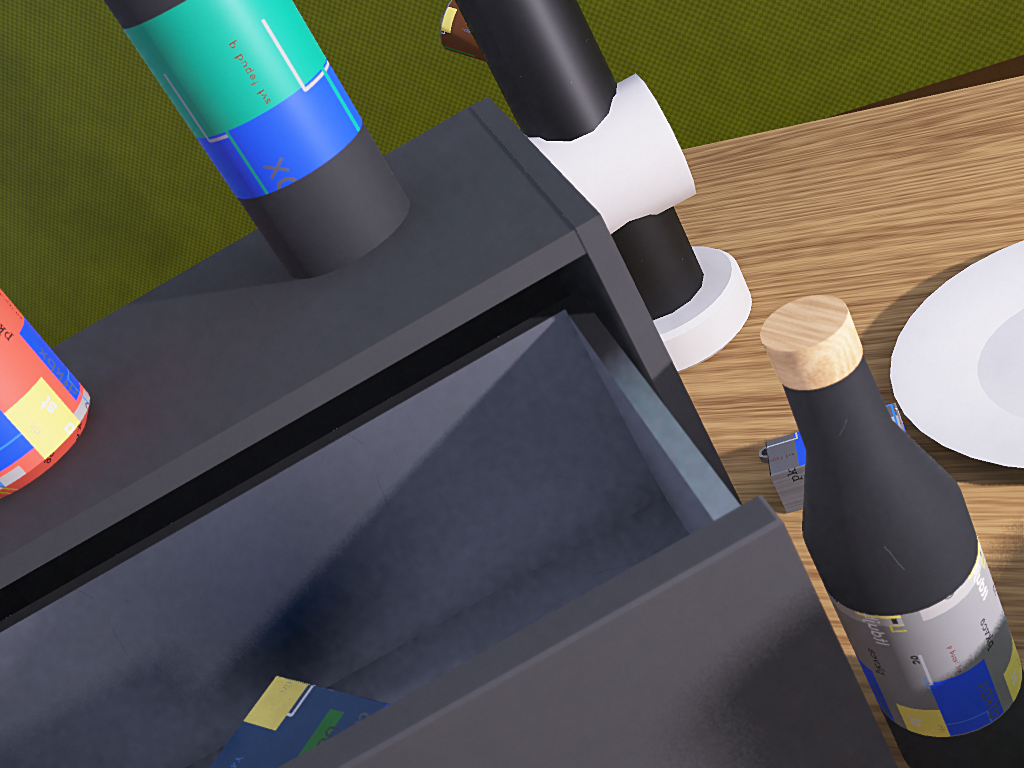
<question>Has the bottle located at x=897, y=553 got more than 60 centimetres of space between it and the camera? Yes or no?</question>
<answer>no</answer>
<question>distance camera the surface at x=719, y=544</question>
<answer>25.5 centimetres</answer>
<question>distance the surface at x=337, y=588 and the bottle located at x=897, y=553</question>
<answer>21.4 centimetres</answer>
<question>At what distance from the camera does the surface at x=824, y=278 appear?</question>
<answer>81.6 centimetres</answer>
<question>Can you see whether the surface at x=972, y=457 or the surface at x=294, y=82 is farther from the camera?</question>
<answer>the surface at x=972, y=457</answer>
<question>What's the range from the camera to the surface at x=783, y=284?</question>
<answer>83.4 centimetres</answer>
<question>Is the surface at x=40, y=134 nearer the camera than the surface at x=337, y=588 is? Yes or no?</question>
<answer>no</answer>
